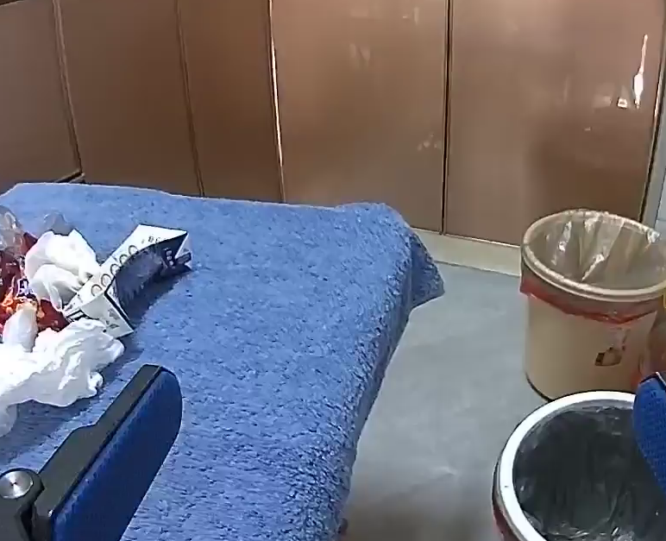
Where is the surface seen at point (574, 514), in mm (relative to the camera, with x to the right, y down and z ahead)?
(297, 324, 583)

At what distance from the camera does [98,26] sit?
2.533ft

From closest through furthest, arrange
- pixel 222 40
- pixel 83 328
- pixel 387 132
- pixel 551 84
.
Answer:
pixel 83 328, pixel 551 84, pixel 222 40, pixel 387 132

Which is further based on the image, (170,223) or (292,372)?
(170,223)

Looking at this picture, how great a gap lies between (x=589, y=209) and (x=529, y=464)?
2.351ft

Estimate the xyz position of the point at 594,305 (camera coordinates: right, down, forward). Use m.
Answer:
(0.382, 0.059, 0.715)

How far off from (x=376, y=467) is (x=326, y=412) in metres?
0.56

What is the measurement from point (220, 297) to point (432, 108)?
83.5 cm

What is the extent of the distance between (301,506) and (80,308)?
0.21m

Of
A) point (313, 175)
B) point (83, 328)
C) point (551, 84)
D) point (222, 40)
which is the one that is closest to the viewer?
point (83, 328)

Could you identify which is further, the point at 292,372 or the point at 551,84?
the point at 551,84

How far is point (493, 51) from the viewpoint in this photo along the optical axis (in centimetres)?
98.3

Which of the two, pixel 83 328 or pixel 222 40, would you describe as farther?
pixel 222 40

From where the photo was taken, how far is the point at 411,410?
36.19 inches

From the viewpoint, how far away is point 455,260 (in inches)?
50.35

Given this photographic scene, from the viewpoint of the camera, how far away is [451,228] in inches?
48.88

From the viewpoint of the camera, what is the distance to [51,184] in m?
0.66

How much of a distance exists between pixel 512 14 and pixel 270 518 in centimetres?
99.8

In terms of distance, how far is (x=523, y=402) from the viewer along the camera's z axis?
0.90m

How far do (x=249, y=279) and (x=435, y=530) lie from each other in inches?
19.78

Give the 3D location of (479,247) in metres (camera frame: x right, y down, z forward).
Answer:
(0.347, -0.053, 1.232)

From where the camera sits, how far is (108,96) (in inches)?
33.10

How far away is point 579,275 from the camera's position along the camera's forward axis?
2.934ft
